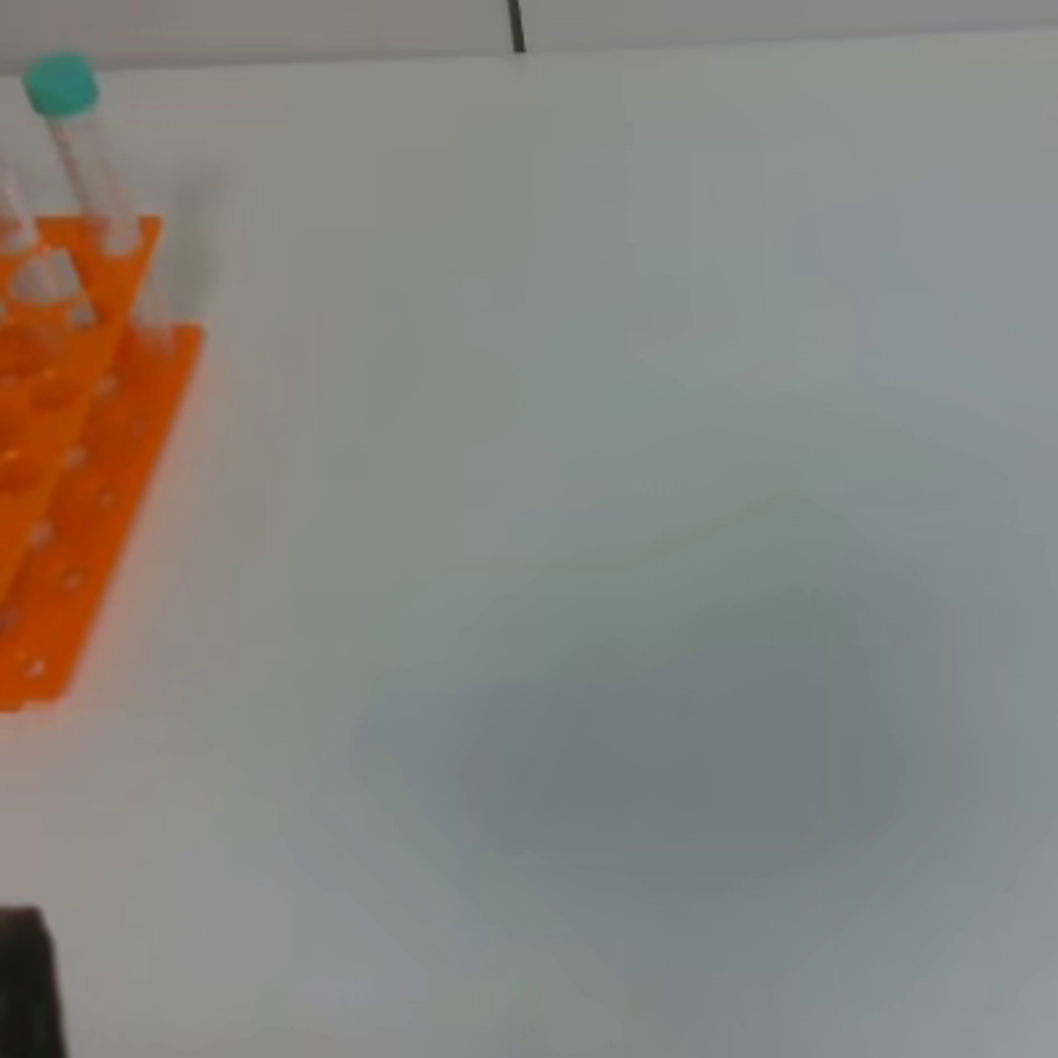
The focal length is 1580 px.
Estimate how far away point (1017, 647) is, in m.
0.46
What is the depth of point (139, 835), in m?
0.43
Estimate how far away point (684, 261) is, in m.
0.58
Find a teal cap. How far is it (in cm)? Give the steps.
Pixel: (61, 84)
Opposite edges: (28, 96), (93, 75)
Size in the image = √((93 - 28)² + (96 - 75)²) = 68 px
Real size ≈ 1.9 cm
Depth = focal length × real size / size in the image = 1580 × 1.9 / 68 = 44.1 cm
